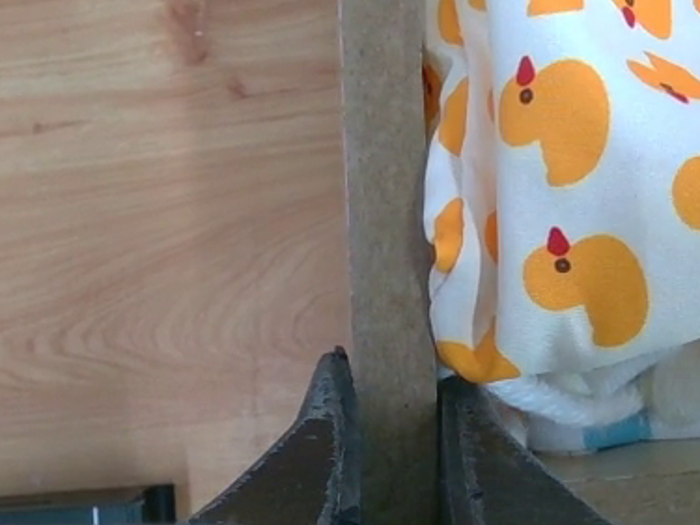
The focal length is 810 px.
The distance of the surface at <671, 268> from the surface at <275, 281> is about 8.1 inches.
Out of the surface at <185, 380> and the surface at <680, 447>, closest to the camera is the surface at <680, 447>.
From the lens, the surface at <68, 247> is about 12.2 inches away.
Between the surface at <398, 271> and the surface at <241, 182>, the one lying at greater depth is the surface at <241, 182>.
Ranking the surface at <275, 281> and the surface at <671, 268> by depth, the farther comes out as the surface at <275, 281>.
